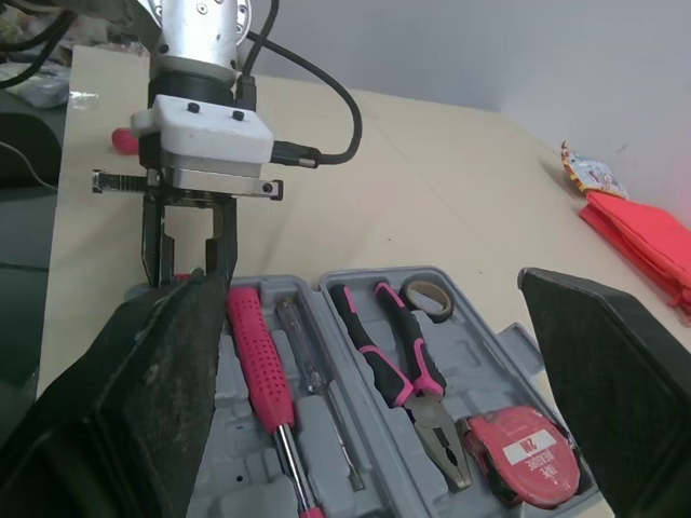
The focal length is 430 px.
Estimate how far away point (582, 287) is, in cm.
7.5
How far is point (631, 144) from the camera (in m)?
0.699
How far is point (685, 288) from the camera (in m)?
0.469
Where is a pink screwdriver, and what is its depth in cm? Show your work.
Location: (260, 362)
Edge pixels: (254, 409), (291, 399)
Span in pixels = sqrt((291 - 254)^2 + (409 - 399)^2) = 38 px
Actual span: about 2.0 cm
Distance from the camera = focal length * actual span / span in pixels = 430 * 2.0 / 38 = 22.6 cm
